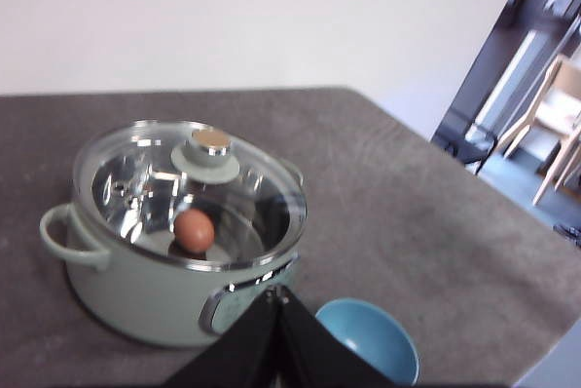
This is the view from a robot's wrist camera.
Prompt: If you cut the photo in half but wanted to keep the lid, which half would you throw away, left or right?
Response: Right.

Prompt: Turn this picture through a half turn: is the lid then on the right or left of it?
Response: Right.

